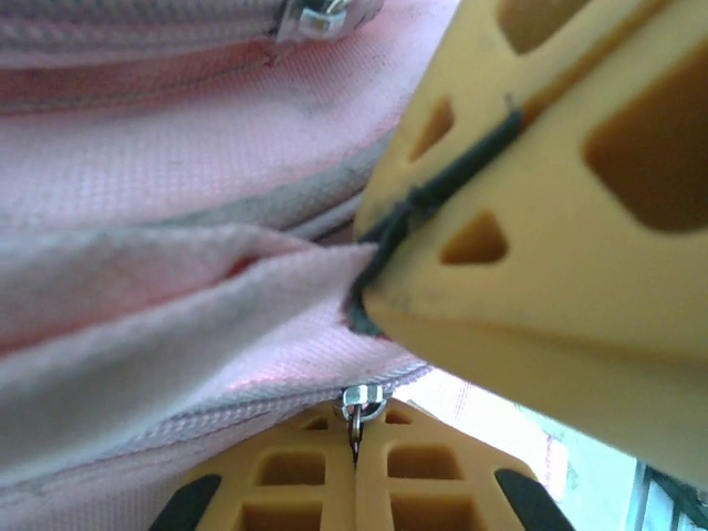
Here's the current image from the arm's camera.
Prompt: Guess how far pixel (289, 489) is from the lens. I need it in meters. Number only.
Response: 0.061

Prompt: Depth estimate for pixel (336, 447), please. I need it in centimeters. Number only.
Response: 7.1

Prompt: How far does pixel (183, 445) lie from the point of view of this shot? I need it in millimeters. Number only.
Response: 71

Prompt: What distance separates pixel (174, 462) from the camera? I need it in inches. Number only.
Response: 2.8

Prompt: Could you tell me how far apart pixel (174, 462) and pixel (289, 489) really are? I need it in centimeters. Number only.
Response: 2.4

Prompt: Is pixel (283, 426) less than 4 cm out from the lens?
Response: no

